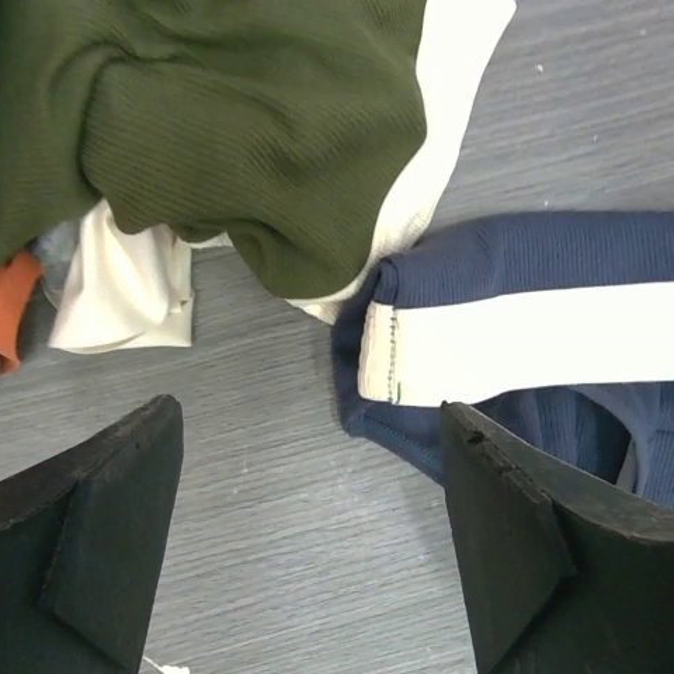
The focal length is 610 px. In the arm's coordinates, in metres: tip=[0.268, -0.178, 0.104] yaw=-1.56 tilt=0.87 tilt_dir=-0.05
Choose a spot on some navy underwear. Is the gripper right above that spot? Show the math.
Navy underwear: at (622, 332)
Where the gripper would land: (293, 384)
Error right in the image ≈ 0.120 m
Error up in the image ≈ 0.021 m
Image right, in the arm's axes = (cos(yaw), sin(yaw)) = (cos(-1.56), sin(-1.56)) = (0.011, -1.000)
Image up, in the arm's axes = (-sin(yaw), cos(yaw)) = (1.000, 0.011)
Move = error right × image right + error up × image up = 0.120 × (0.011, -1.000) + 0.021 × (1.000, 0.011) = (0.022, -0.120) m
Target = tip + move = (0.268, -0.178) + (0.022, -0.120) = (0.290, -0.298) m
Distance to move = √(0.022² + (-0.120)²) = 0.122 m
Lined up (within 0.02 m)? 0.122 ≥ 0.02, so no
